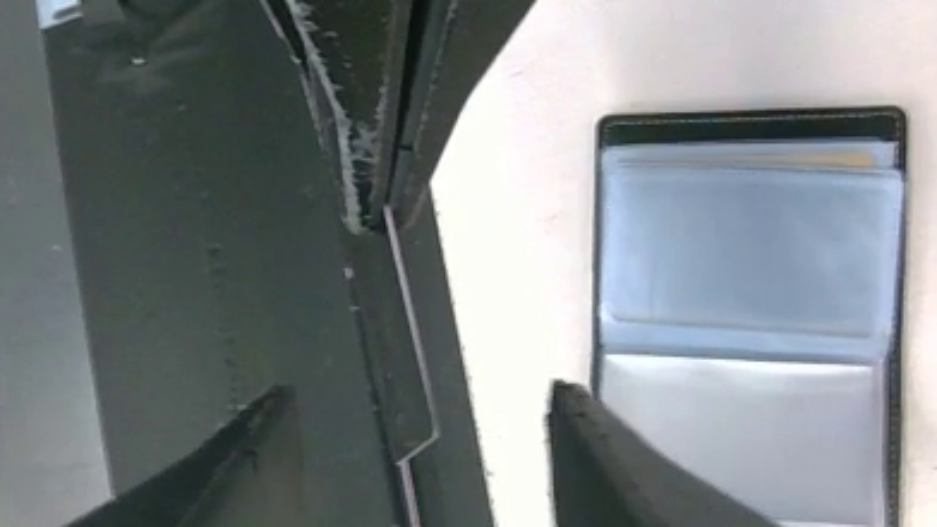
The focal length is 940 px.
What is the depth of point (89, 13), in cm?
40.6
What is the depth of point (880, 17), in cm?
31.3
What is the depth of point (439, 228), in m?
0.364
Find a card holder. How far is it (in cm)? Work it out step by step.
Pixel: (746, 226)
Edge pixels: (595, 332), (900, 337)
Size in the image = √((900 − 595)² + (337 − 332)²) = 305 px
Real size ≈ 9.9 cm
Distance = focal length × real size ÷ size in the image = 940 × 9.9 ÷ 305 = 30.5 cm
